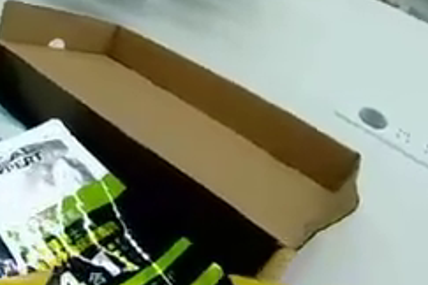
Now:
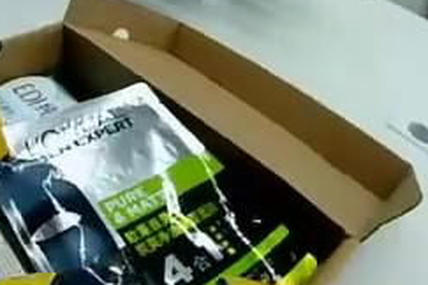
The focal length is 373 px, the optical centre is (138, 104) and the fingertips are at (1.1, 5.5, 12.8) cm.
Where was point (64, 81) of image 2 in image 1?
[2, 99]
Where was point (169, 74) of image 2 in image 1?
[102, 84]
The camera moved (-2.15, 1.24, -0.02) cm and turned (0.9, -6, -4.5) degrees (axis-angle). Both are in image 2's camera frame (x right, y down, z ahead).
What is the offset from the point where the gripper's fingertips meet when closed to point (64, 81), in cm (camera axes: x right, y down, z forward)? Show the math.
In image 1: (2, 99)
Lens distortion: too large to triangulate
Estimated depth ~ 34.0 cm
Right of the camera = (x - centre x) * depth / focal length = (64 - 138) * 34.0 / 373 = -6.7 cm
Down from the camera = (y - centre y) * depth / focal length = (81 - 104) * 34.0 / 373 = -2.1 cm
Offset = (right, down, depth) - fingertips = (-6.7, -2.1, 34.0) - (1.1, 5.5, 12.8) = (-7.8, -7.6, 21.2) cm
Would closing now pinch that exact spot? no
